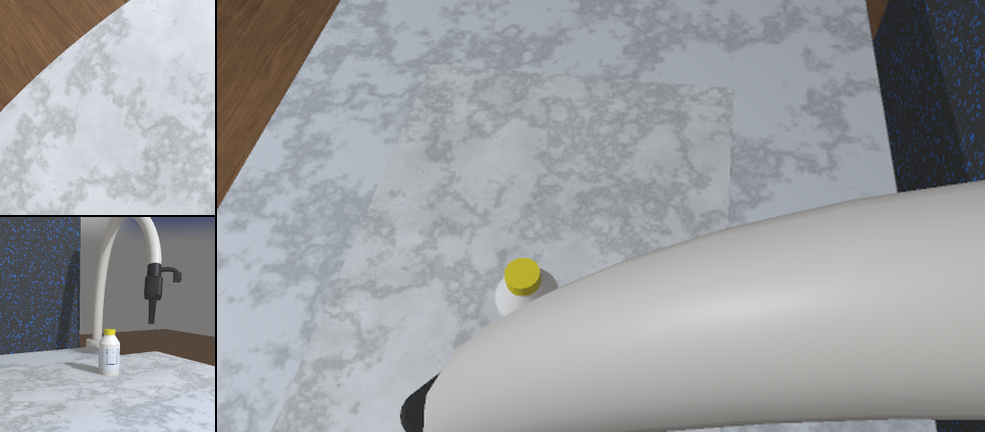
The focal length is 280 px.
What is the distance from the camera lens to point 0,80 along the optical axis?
3.018ft

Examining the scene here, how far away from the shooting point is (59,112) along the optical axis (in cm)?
25.9

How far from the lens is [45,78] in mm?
263

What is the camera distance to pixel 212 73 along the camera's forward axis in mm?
242

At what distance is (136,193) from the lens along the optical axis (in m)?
0.244

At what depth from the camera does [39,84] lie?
264mm

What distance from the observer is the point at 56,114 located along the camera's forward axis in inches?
10.21

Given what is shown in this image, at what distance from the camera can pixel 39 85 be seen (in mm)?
263
